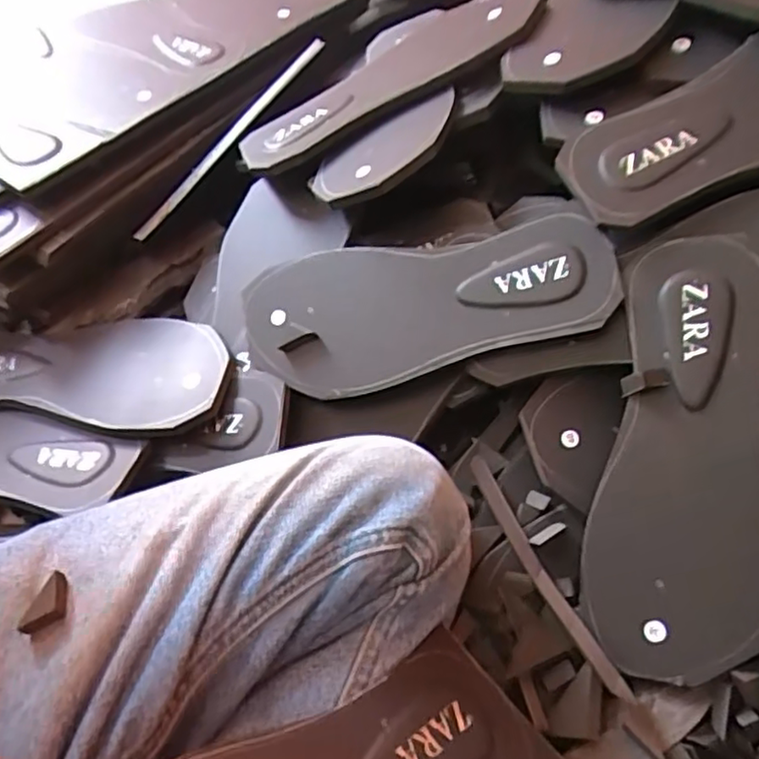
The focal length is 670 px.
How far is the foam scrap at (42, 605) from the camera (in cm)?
31.2
